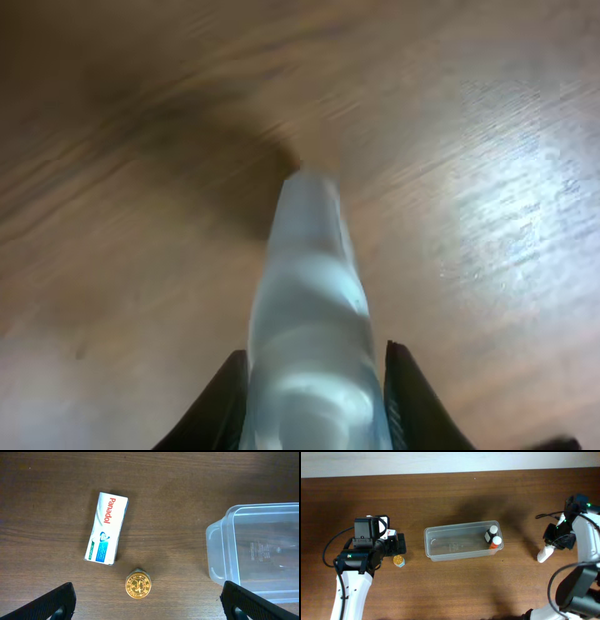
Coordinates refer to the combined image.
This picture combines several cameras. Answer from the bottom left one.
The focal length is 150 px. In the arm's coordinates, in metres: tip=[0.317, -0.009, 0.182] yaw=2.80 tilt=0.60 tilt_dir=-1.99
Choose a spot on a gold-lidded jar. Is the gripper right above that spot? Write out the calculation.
Gold-lidded jar: pixel (138, 585)
Going straight down, the gripper lands at: (143, 568)
Error right in the picture ≈ -0.008 m
Error up in the picture ≈ -0.021 m
Picture right, in the arm's axes = (cos(yaw), sin(yaw)) = (cos(2.80), sin(2.80)) = (-0.942, 0.335)
Picture up, in the arm's axes = (-sin(yaw), cos(yaw)) = (-0.335, -0.942)
Move = error right · picture right + error up · picture up = -0.008 · (-0.942, 0.335) + (-0.021) · (-0.335, -0.942) = (0.015, 0.017) m
Target = tip + move = (0.317, -0.009) + (0.015, 0.017) = (0.332, 0.008) m
Length of the move = √(0.015² + 0.017²) = 0.023 m
Lined up (within 0.02 m)? 0.023 ≥ 0.02, so no
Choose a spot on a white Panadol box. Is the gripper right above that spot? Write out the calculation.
White Panadol box: pixel (106, 528)
Going straight down, the gripper lands at: (143, 568)
Error right in the picture ≈ -0.065 m
Error up in the picture ≈ 0.069 m
Picture right, in the arm's axes = (cos(yaw), sin(yaw)) = (cos(2.80), sin(2.80)) = (-0.942, 0.335)
Picture up, in the arm's axes = (-sin(yaw), cos(yaw)) = (-0.335, -0.942)
Move = error right · picture right + error up · picture up = -0.065 · (-0.942, 0.335) + 0.069 · (-0.335, -0.942) = (0.038, -0.087) m
Target = tip + move = (0.317, -0.009) + (0.038, -0.087) = (0.355, -0.096) m
Length of the move = √(0.038² + (-0.087)²) = 0.095 m
Lined up (within 0.02 m)? 0.095 ≥ 0.02, so no
